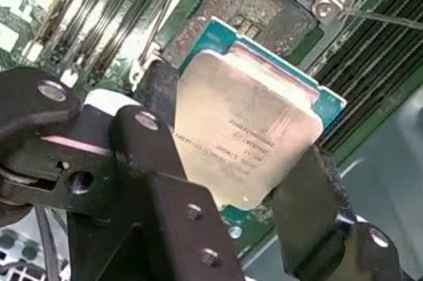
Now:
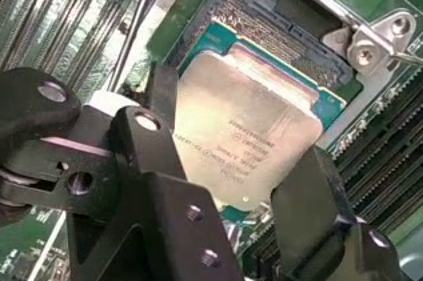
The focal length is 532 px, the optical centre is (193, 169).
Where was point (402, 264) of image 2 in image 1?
[352, 165]
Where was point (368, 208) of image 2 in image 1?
hidden
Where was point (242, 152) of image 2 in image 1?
moved
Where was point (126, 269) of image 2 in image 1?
on the gripper
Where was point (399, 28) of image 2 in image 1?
out of view
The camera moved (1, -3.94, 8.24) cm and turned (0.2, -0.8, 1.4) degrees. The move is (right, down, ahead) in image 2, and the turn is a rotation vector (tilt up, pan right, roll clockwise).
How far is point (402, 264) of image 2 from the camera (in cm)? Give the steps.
In image 1: (352, 165)
Lens distortion: small
Corrected for the turn = (352, 165) rotated by (-0.2, 0.8, -1.4) degrees = (360, 163)
Disparity in y = 163 - 264 = -101 px
Pixels from centre = 163 - 169 = -6 px
Depth = (focal length * move down - pixels from centre * move ahead) / disparity = (532 * (-3.94) - (-6) * 8.24) / (-101) = (-2096.08 - (-49.44)) / (-101) = -2046.64 / (-101) = 20.3 cm
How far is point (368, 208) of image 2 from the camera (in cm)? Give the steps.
In image 1: hidden, so can't triangulate
Estimated depth: about 19.6 cm
